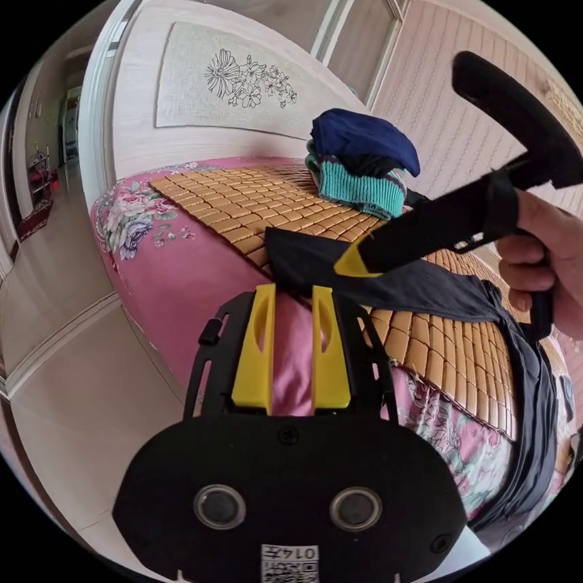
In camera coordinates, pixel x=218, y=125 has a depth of 0.46 m.
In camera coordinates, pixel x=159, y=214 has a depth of 0.26 m.
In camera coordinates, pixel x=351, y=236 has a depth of 0.34 m.
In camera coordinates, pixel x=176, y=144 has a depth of 0.40 m.
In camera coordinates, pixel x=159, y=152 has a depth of 0.38 m.
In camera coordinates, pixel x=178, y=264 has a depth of 0.20 m.
